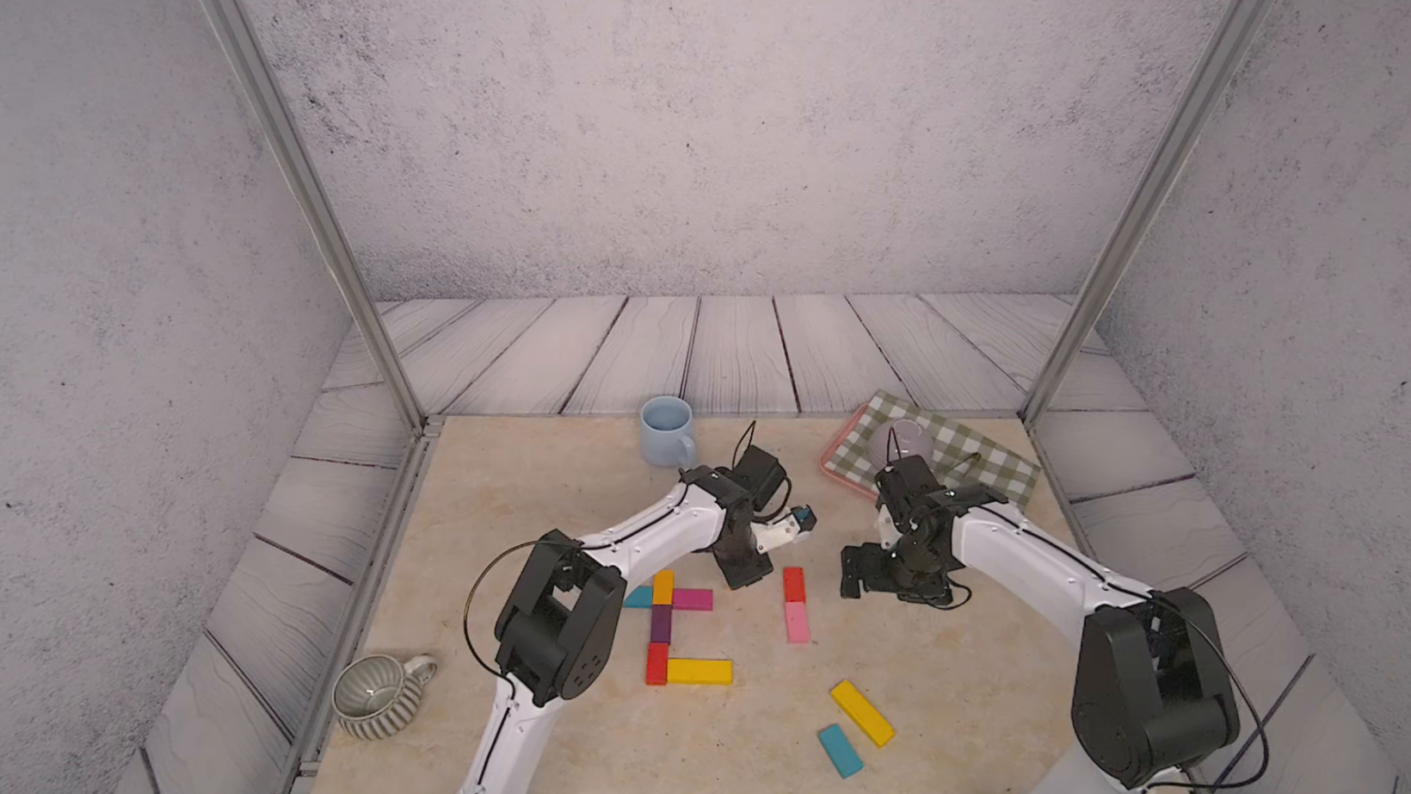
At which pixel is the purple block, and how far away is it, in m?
(661, 614), 0.962 m
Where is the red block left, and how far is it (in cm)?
(656, 654), 93.7 cm
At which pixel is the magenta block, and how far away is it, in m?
(686, 599), 0.984 m
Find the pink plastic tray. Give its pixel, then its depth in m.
(849, 429), 1.207 m
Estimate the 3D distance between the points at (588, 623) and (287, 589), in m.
0.445
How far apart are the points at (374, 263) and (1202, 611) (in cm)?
111.8
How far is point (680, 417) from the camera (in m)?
1.149
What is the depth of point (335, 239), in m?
0.969
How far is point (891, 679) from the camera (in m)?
0.904
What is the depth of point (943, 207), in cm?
97.0
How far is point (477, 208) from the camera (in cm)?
96.1
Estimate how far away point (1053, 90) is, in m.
0.846
